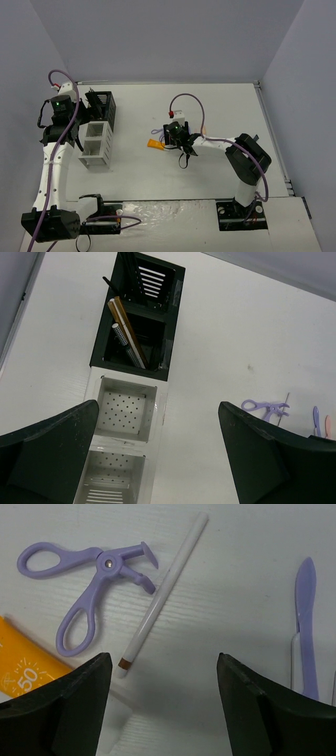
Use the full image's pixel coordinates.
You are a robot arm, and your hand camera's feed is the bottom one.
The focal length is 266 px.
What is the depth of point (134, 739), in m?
0.18
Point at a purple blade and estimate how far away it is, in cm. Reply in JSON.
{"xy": [304, 617], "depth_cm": 17.5}
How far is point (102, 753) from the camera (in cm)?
18.0
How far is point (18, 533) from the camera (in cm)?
19.0
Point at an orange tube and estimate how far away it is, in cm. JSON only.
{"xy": [11, 664], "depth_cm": 17.1}
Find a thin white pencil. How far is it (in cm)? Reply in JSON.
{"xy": [163, 593], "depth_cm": 18.0}
